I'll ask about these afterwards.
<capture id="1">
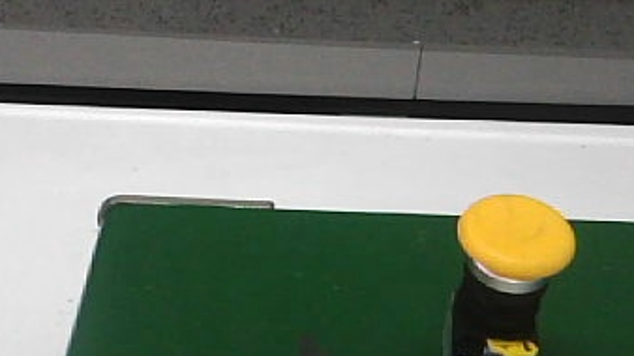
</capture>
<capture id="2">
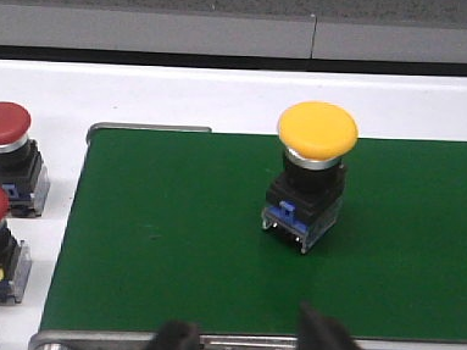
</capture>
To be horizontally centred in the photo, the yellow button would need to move left.
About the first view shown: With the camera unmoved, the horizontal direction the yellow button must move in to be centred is left.
